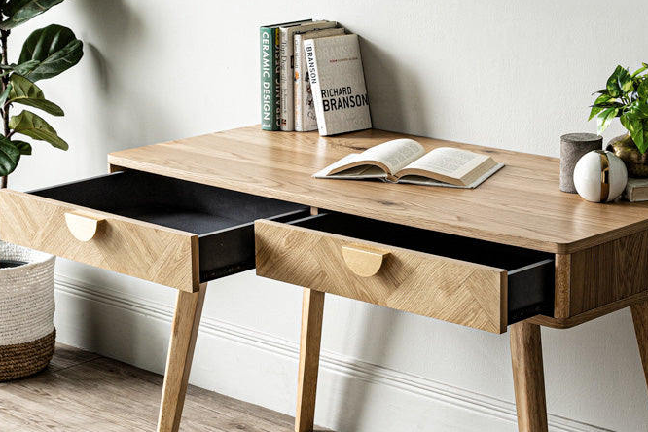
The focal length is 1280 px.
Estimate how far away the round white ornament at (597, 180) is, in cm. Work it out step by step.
Opposite edges: (573, 176), (627, 176)
Real span ≈ 8.9 cm
Span in pixels = 627 - 573 = 54 px
Distance from the camera = focal length * real span / span in pixels = 1280 * 8.9 / 54 = 211.0 cm
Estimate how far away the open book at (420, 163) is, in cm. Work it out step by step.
Opposite edges: (313, 175), (503, 163)
Real span ≈ 34.1 cm
Span in pixels = sqrt((503 - 313)^2 + (175 - 163)^2) = 190 px
Distance from the camera = focal length * real span / span in pixels = 1280 * 34.1 / 190 = 229.7 cm
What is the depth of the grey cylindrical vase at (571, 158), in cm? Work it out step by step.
Opposite edges: (574, 133), (574, 192)
Real span ≈ 10.0 cm
Span in pixels = 192 - 133 = 59 px
Distance from the camera = focal length * real span / span in pixels = 1280 * 10.0 / 59 = 216.9 cm
